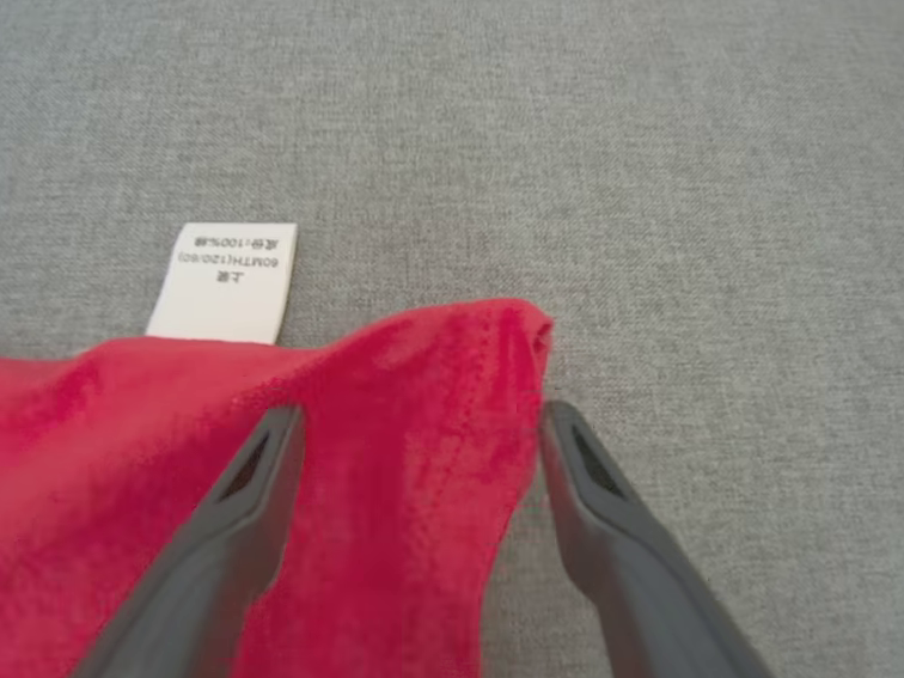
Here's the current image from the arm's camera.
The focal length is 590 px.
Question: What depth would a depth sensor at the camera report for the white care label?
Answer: It's roughly 5.1 inches from the lens.

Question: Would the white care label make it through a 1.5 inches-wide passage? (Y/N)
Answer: Y

